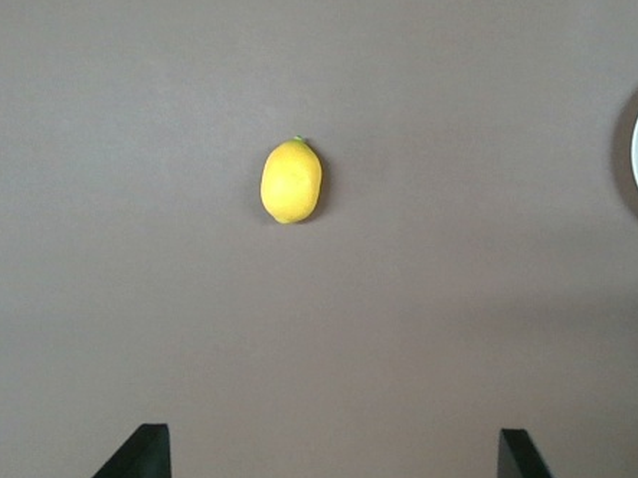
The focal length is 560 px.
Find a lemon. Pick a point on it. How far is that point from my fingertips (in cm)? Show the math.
Where the fingertips would meet: at (335, 456), depth ≈ 16.4 cm
Lemon: at (290, 185), depth ≈ 57.4 cm
Ahead = object depth - fingertip depth = 57.4 - 16.4 = 41.0 cm
Right of the fingertips ≈ -7.2 cm
Down from the fingertips ≈ -12.4 cm
Total distance = √(ahead² + right² + down²) = √(41.0² + (-7.2)² + (-12.4)²) = 43.4 cm
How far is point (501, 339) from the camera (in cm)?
64.9
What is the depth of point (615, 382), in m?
0.65
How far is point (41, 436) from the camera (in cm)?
68.0
